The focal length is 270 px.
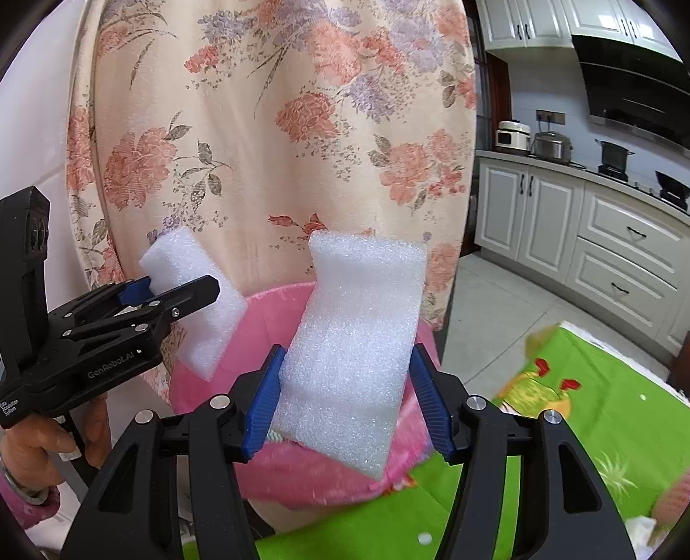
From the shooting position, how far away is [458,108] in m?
0.414

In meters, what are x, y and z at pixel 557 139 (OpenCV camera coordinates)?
(1.342, -0.899, 1.126)

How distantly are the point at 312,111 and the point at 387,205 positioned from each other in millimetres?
195

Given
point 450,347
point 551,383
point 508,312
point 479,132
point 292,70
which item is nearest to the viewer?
point 551,383

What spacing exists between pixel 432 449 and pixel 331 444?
157mm

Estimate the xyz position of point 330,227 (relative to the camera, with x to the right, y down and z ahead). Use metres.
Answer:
(-0.019, -0.073, 0.365)

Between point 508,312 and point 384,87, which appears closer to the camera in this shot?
point 384,87

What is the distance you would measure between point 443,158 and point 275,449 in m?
0.509

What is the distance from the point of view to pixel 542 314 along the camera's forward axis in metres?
1.204

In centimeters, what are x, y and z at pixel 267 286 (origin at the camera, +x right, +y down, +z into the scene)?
(-11.9, 0.9, 40.2)

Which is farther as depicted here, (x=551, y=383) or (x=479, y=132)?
(x=479, y=132)

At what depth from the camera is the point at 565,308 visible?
121.3 centimetres

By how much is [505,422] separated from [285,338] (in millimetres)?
319

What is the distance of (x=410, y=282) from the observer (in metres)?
0.121

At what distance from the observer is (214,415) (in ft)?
0.212

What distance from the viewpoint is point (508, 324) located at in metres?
1.194

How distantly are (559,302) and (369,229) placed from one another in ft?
5.142

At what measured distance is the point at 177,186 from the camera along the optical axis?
10.34 inches

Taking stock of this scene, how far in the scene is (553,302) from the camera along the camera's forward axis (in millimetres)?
1277

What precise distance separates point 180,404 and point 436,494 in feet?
0.731

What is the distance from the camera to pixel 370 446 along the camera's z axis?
9.6 cm

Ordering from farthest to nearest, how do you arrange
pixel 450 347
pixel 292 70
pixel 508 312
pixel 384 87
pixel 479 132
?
pixel 479 132
pixel 508 312
pixel 450 347
pixel 384 87
pixel 292 70

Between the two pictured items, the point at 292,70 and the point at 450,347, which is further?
the point at 450,347
